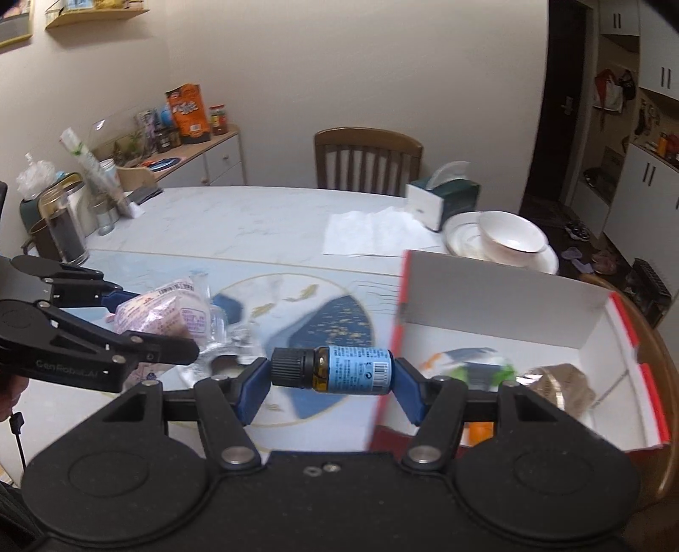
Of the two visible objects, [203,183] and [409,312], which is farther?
[203,183]

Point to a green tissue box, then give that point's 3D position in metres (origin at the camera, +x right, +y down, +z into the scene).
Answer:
[445, 199], at (0.203, -0.162, 0.526)

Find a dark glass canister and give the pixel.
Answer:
(64, 224)

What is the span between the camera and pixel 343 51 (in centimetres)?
96.7

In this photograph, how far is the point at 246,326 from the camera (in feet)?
1.29

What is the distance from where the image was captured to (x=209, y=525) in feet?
0.12

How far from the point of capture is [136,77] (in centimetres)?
88.5

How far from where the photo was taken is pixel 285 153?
4.246 ft

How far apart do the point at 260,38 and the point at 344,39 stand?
347 mm

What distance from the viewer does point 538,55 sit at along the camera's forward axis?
0.77m

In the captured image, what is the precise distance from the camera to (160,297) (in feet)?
0.60

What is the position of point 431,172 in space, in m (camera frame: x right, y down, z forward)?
(0.418, -0.496, 1.226)

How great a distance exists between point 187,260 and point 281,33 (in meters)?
1.07

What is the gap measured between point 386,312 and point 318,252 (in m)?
0.17

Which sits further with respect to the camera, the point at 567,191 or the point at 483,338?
the point at 567,191

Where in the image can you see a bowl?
(509, 242)

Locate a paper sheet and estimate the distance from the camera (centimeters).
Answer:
[373, 233], 55.6 centimeters

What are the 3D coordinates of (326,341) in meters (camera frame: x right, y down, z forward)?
(-0.007, 0.061, 0.375)

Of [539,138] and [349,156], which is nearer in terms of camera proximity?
[349,156]

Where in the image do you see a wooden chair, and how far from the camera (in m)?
(367,156), 1.232 m

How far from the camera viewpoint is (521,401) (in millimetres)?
76

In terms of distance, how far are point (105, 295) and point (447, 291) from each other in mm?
335
